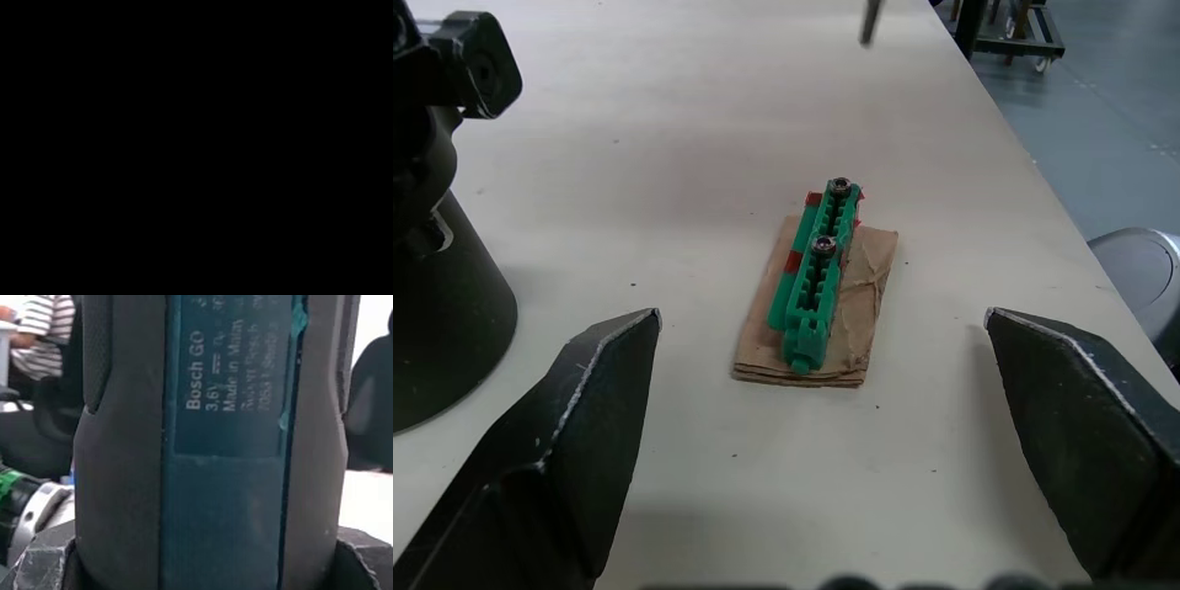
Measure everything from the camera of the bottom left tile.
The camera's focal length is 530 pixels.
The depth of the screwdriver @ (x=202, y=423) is 0.06 meters.
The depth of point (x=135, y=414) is 0.07 meters.
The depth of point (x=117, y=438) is 0.07 meters.
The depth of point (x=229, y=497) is 0.07 meters.
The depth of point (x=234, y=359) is 0.06 meters.
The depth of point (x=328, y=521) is 0.07 meters.
